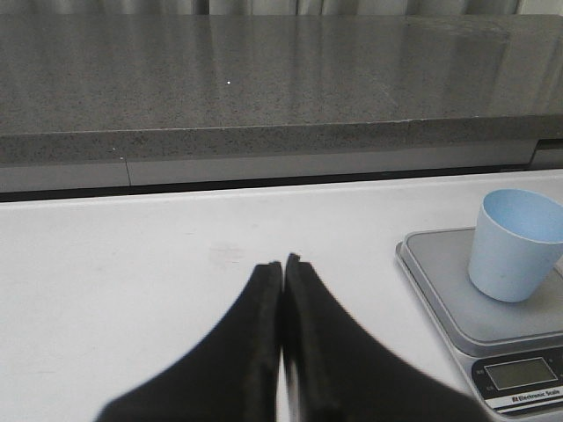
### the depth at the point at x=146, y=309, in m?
Somewhere near 0.425 m.

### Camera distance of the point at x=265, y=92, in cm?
The camera is 64.1 cm from the point at x=265, y=92.

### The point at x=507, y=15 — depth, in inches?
The point at x=507, y=15 sits about 44.9 in away.

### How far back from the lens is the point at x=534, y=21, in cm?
Approximately 108.6 cm.

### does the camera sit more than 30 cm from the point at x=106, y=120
yes

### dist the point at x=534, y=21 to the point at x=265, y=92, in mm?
I get 840 mm.

